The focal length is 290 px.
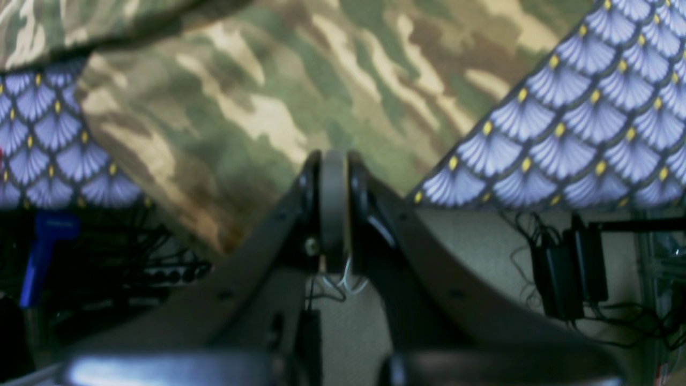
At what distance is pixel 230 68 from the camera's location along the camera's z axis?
0.563 ft

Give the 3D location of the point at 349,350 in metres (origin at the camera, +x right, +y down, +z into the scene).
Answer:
(0.017, 0.436, 0.815)

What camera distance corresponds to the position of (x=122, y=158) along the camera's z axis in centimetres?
15.8

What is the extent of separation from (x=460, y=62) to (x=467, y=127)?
0.126 ft

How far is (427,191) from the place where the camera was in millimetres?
165

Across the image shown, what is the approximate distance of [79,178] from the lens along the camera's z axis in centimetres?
17.5

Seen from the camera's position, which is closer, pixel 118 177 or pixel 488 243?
pixel 118 177

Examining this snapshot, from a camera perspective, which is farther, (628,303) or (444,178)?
(628,303)

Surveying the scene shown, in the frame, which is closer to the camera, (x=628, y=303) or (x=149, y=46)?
(x=149, y=46)

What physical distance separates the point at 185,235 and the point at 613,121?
0.817ft

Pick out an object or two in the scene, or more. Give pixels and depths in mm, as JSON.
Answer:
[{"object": "camouflage fabric", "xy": [278, 96], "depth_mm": 171}]

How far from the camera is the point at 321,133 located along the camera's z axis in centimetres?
16.9

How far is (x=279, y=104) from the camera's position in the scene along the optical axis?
0.170m

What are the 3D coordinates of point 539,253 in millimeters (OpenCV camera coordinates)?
(565, 172, 842)

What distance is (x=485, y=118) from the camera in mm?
167

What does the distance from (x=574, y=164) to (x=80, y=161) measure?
0.288 metres

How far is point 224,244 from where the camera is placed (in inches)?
6.56

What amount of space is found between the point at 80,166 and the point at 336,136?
15.6 cm
